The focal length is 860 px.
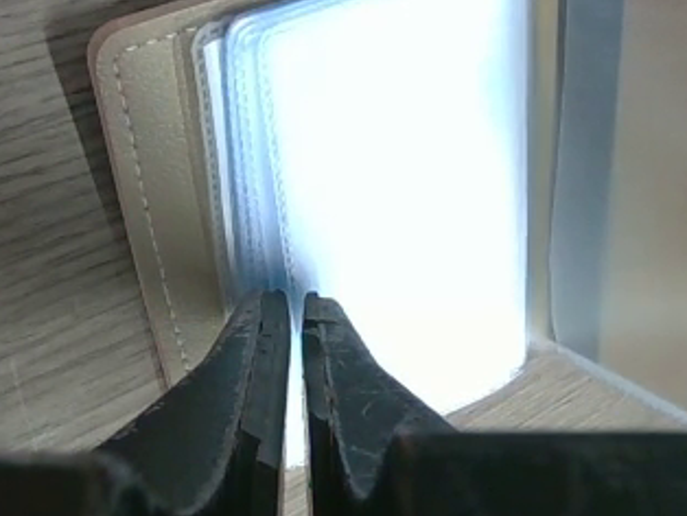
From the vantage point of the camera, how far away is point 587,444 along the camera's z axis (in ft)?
0.116

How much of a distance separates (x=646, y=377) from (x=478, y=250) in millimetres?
44

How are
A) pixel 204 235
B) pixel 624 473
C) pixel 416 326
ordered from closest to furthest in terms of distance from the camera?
pixel 624 473 → pixel 204 235 → pixel 416 326

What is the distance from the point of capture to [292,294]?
0.496 feet

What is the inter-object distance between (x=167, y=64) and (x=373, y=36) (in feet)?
0.112

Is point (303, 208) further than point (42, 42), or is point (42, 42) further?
point (303, 208)

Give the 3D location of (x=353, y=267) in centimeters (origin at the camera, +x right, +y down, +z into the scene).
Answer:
(0.2, 0.2, 15.5)

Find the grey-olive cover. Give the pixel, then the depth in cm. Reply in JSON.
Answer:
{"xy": [145, 136], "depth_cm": 12.7}

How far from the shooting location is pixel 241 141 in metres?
0.133

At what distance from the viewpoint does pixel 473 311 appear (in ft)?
0.584

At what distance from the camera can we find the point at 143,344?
0.483 feet

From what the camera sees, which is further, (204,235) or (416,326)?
(416,326)

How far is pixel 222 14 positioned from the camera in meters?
0.125

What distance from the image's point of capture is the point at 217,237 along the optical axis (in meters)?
0.141

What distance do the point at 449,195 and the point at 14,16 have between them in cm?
8.3

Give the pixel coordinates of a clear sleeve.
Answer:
(375, 202)

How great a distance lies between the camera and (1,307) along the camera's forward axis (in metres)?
0.129

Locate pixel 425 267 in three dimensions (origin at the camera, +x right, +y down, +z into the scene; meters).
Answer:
(0.015, 0.002, 0.165)

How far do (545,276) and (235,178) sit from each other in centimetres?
7.9
